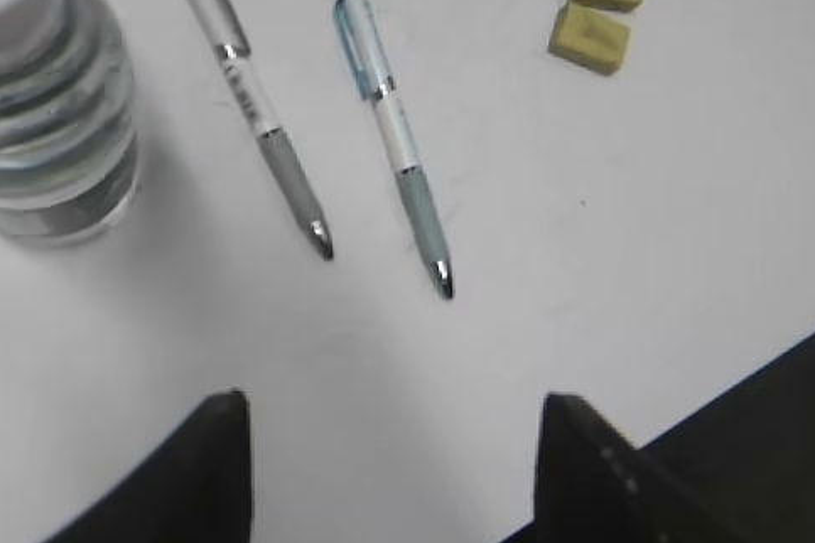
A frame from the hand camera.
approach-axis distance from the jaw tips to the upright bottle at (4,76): 66 mm
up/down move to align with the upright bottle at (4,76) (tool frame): up: 41 mm
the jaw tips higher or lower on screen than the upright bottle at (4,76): lower
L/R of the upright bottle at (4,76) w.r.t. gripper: left
